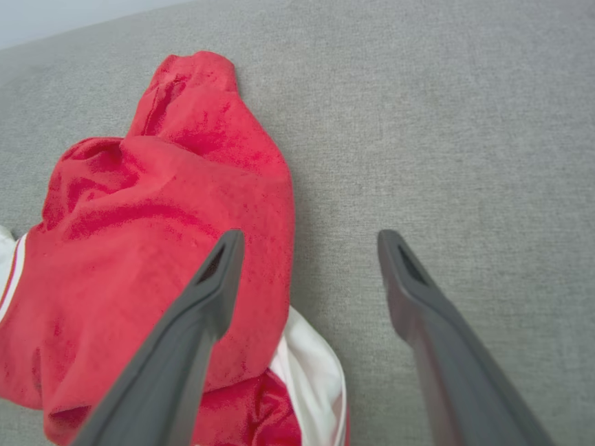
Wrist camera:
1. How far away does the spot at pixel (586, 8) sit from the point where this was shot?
0.234 m
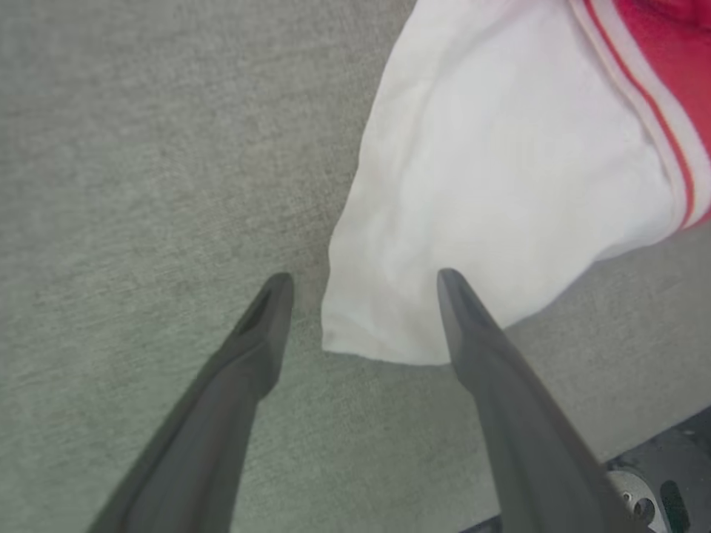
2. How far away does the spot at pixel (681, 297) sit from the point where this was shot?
0.123 m
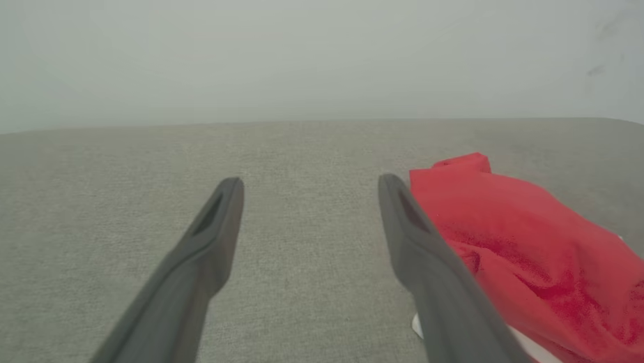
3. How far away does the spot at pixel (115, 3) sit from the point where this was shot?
0.469 m
